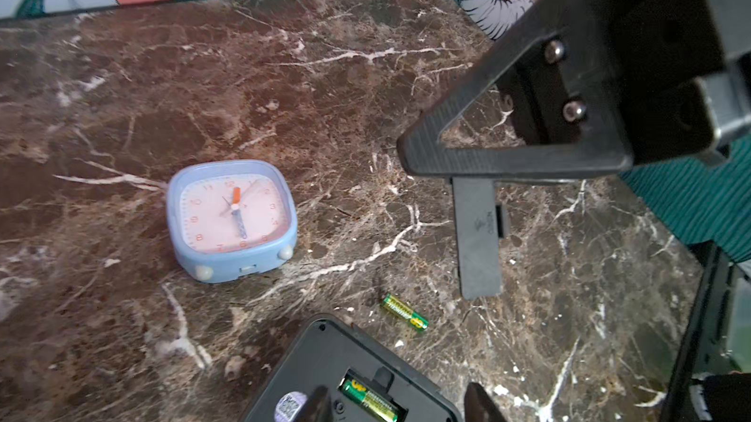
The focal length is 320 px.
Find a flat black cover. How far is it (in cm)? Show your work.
Pixel: (478, 239)
Opposite edges: (473, 178), (482, 296)
Apparent size = √((482 - 473)² + (296 - 178)²) = 118 px
Actual size ≈ 4.4 cm
Depth = focal length × actual size / apparent size = 320 × 4.4 / 118 = 11.9 cm
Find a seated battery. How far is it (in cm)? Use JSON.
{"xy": [375, 399], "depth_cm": 24.1}
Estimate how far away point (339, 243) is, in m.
0.320
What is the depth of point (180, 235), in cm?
22.8
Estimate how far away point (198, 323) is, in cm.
24.9
